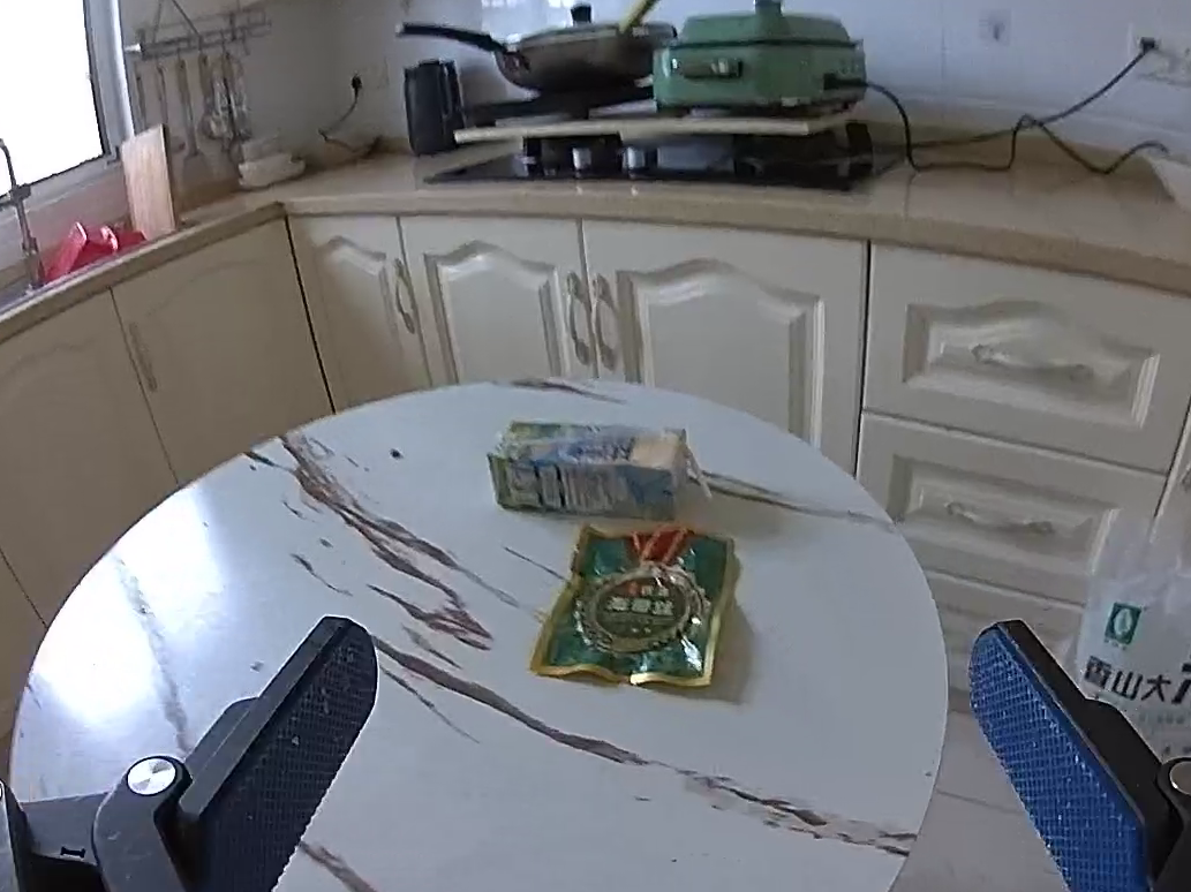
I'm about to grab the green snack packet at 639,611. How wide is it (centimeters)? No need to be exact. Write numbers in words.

nine centimetres

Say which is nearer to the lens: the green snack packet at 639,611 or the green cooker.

the green snack packet

